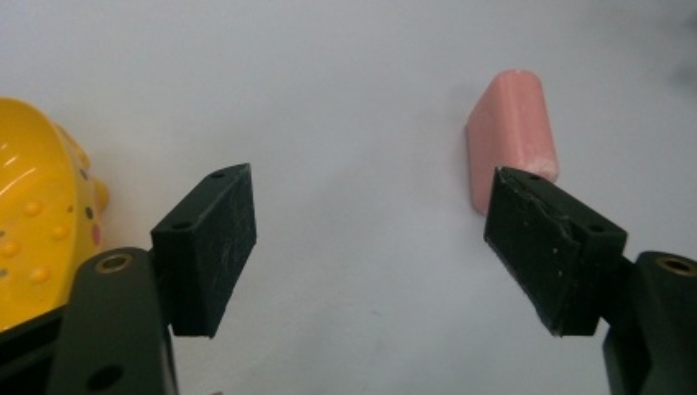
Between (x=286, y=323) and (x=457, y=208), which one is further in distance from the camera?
(x=457, y=208)

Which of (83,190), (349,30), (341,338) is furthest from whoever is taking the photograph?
(349,30)

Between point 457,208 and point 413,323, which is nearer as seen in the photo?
point 413,323

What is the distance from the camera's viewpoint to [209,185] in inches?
3.70

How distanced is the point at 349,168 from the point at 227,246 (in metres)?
0.149

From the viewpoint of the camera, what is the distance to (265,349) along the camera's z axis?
0.181 meters

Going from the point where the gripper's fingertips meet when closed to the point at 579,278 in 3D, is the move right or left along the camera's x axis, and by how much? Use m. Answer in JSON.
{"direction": "right", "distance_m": 0.043}

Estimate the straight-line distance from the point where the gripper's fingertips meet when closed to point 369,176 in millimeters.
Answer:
125

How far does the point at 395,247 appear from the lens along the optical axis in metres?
0.212

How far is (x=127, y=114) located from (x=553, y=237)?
25.7 cm

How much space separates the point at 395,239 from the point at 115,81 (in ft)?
0.723

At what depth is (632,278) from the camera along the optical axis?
69 millimetres

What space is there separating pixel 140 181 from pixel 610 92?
13.85 inches

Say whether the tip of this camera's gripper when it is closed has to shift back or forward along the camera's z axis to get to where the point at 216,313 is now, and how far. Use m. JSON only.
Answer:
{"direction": "back", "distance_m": 0.024}

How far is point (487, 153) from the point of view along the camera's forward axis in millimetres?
211

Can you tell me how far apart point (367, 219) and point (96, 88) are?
207 millimetres

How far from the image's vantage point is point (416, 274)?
20.6cm

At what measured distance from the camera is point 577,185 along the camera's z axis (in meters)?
0.244

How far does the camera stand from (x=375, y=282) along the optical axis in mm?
202

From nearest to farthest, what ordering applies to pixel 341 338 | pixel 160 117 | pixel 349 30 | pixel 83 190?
pixel 83 190
pixel 341 338
pixel 160 117
pixel 349 30

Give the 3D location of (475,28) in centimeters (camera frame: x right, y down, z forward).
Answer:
(10.8, -14.4, 30.2)

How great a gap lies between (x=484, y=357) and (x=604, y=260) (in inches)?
5.49

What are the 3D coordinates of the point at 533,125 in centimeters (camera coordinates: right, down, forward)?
(10.0, -3.9, 19.3)

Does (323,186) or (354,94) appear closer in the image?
(323,186)

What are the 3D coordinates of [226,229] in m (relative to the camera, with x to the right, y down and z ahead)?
(-0.031, 0.008, 0.089)

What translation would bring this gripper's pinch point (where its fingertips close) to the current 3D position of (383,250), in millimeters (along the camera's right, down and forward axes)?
(16, 36, 103)

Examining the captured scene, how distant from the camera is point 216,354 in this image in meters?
0.178
